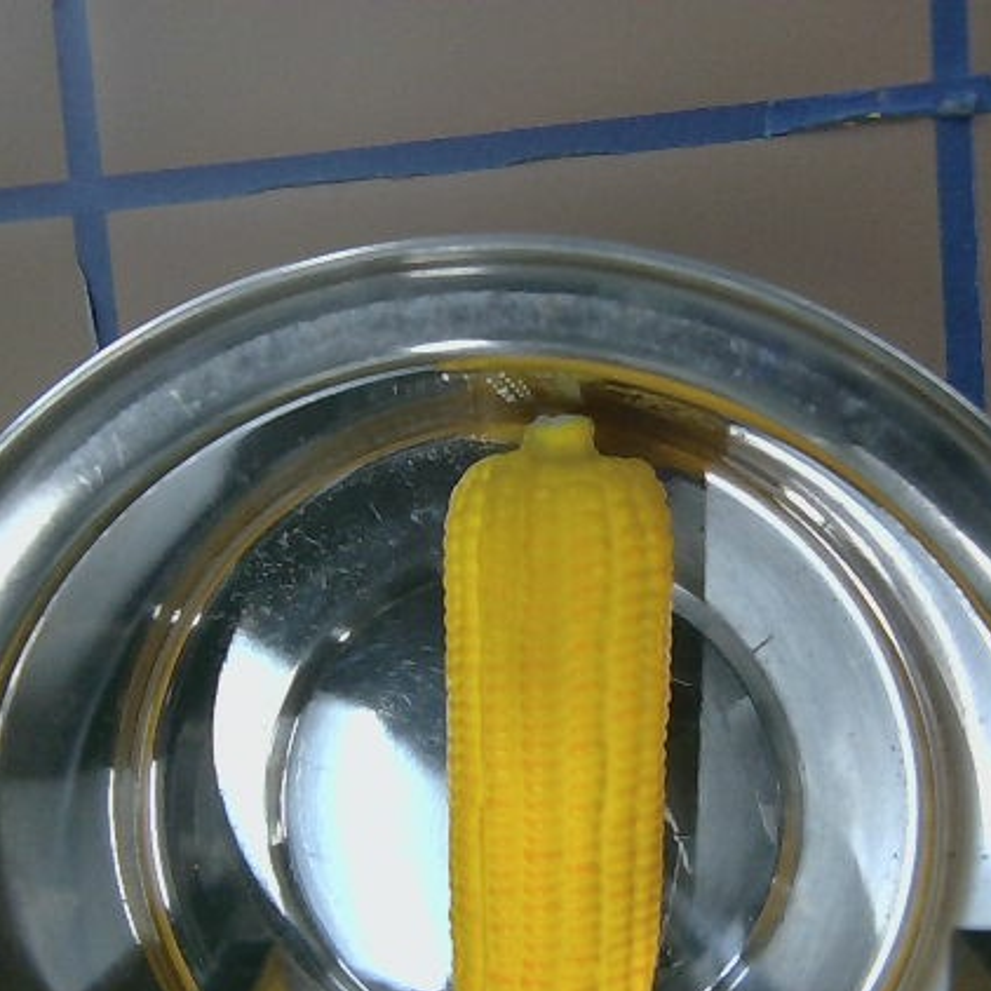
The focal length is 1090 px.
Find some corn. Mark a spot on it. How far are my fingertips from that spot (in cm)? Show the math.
Where the fingertips would meet: pixel (609, 960), depth ≈ 16.0 cm
Corn: pixel (557, 529), depth ≈ 21.9 cm
Ahead = object depth - fingertip depth = 21.9 - 16.0 = 5.9 cm
Right of the fingertips ≈ -0.6 cm
Down from the fingertips ≈ -6.5 cm
Straight-line distance = √(ahead² + right² + down²) = √(5.9² + (-0.6)² + (-6.5)²) = 8.8 cm
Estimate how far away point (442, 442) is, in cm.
25.8
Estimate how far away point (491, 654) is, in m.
0.226
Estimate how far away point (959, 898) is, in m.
0.246
